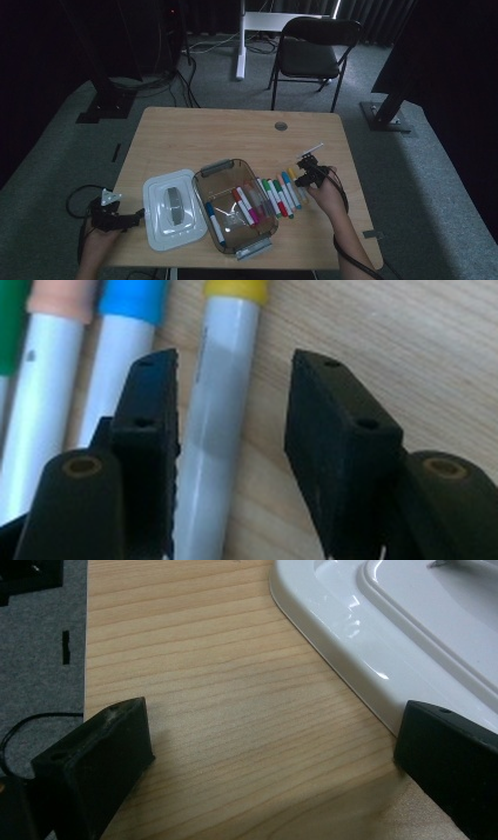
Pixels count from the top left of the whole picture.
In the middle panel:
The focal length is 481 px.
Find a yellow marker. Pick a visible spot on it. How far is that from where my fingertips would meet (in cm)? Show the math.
Where the fingertips would meet: pixel (224, 398), depth ≈ 11.2 cm
Yellow marker: pixel (217, 380), depth ≈ 12.7 cm
Ahead = object depth − fingertip depth = 12.7 − 11.2 = 1.5 cm
Right of the fingertips ≈ -0.1 cm
Down from the fingertips ≈ -0.4 cm
Straight-line distance = √(ahead² + right² + down²) = √(1.5² + (-0.1)² + (-0.4)²) = 1.6 cm
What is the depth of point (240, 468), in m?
0.136
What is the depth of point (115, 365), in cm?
12.6
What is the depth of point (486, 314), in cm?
13.8
